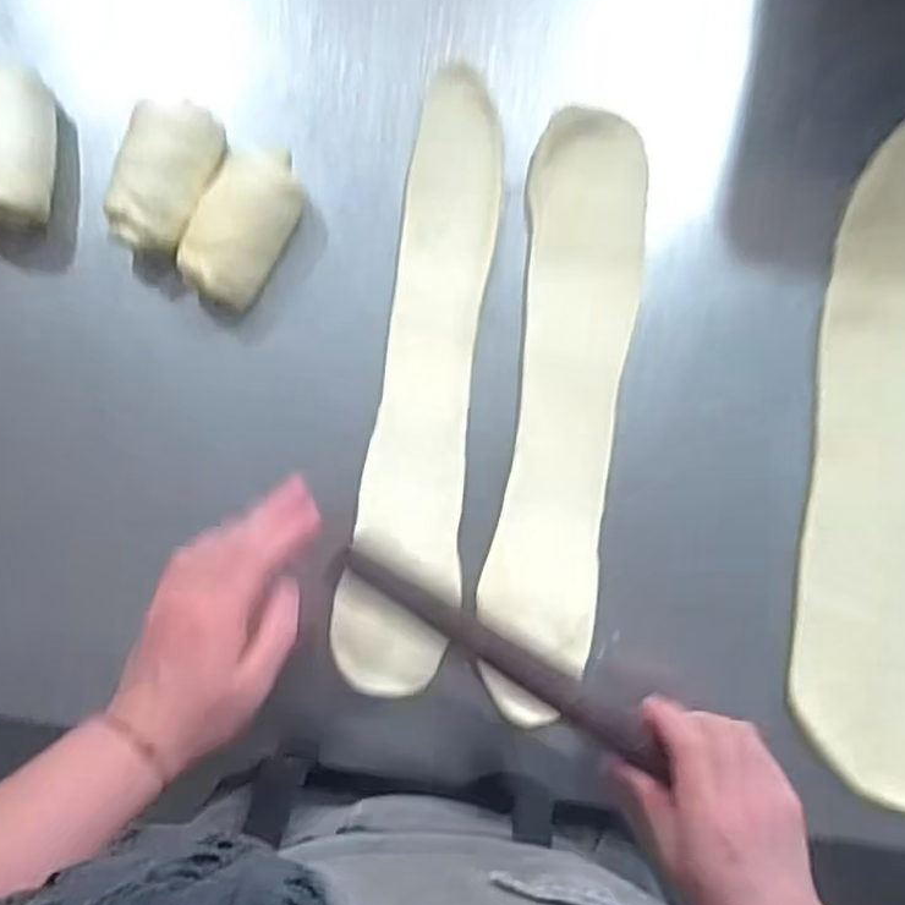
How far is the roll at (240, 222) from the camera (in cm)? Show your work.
Opposite edges: (283, 154), (206, 301)
Actual span ≈ 10.5 cm
Span in pixels = √((283 - 206)² + (301 - 154)²) = 166 px
Focal length ≈ 850 px
Distance from the camera = focal length · actual span / span in pixels = 850 · 10.5 / 166 = 53.8 cm
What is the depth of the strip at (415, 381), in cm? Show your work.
Opposite edges: (483, 79), (374, 695)
Actual span ≈ 41.0 cm
Span in pixels = √((483 - 374)² + (695 - 79)²) = 626 px
Distance from the camera = focal length · actual span / span in pixels = 850 · 41.0 / 626 = 55.7 cm
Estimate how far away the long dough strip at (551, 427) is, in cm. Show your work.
Opposite edges: (598, 110), (532, 646)
Actual span ≈ 35.4 cm
Span in pixels = √((598 - 532)² + (646 - 110)²) = 540 px
Distance from the camera = focal length · actual span / span in pixels = 850 · 35.4 / 540 = 55.7 cm
